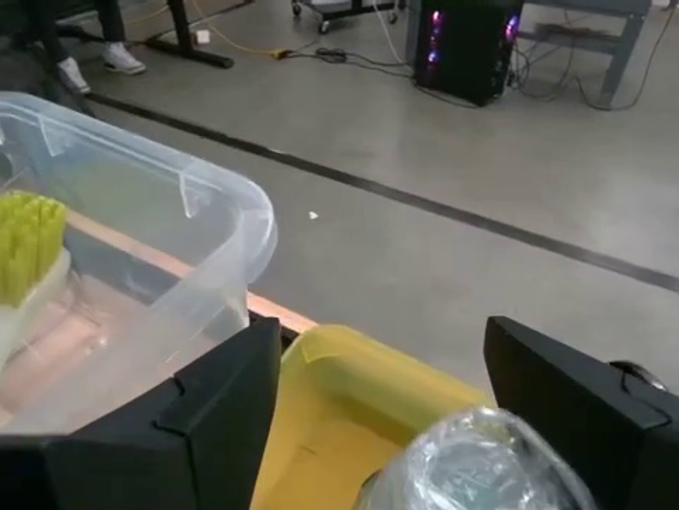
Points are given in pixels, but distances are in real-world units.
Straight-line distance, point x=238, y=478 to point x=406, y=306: 4.6 feet.
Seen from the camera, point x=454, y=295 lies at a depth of 4.9 feet.
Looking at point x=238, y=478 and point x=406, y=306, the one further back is point x=406, y=306.
